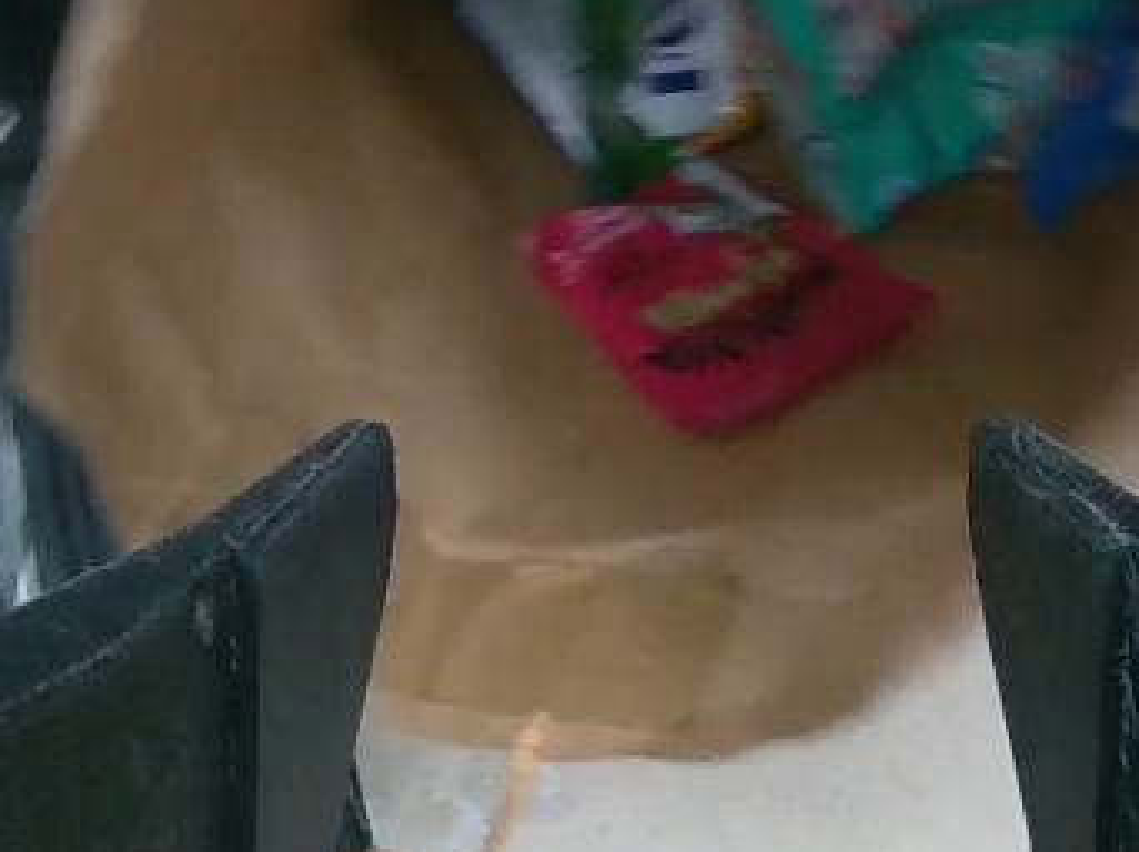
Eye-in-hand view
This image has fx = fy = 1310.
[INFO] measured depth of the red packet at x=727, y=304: 15.1 inches
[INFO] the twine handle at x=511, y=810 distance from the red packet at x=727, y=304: 6.6 inches
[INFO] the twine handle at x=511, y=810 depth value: 15.5 inches
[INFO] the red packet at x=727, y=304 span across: 2.9 inches
